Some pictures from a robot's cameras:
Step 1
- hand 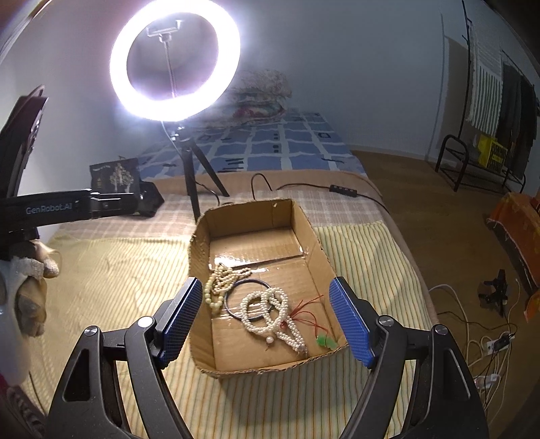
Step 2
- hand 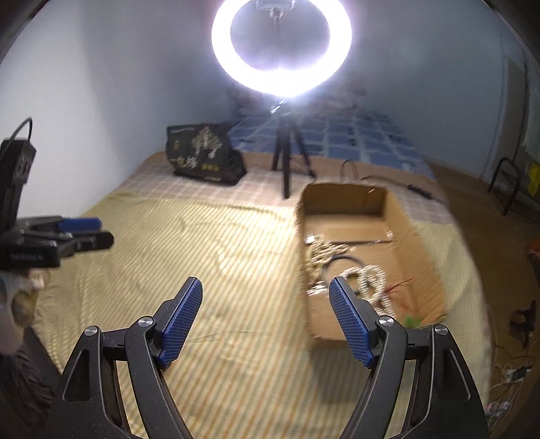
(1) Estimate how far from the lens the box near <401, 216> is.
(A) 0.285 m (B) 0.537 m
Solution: (A) 0.285 m
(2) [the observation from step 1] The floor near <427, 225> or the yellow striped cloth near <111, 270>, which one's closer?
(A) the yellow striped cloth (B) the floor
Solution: (A) the yellow striped cloth
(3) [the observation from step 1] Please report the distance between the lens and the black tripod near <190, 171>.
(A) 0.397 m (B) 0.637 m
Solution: (A) 0.397 m
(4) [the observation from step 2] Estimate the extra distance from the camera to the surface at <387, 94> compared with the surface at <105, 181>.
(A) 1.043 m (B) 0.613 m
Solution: (B) 0.613 m
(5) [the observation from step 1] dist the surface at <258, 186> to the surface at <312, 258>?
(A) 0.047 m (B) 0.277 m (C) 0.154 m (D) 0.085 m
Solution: (B) 0.277 m
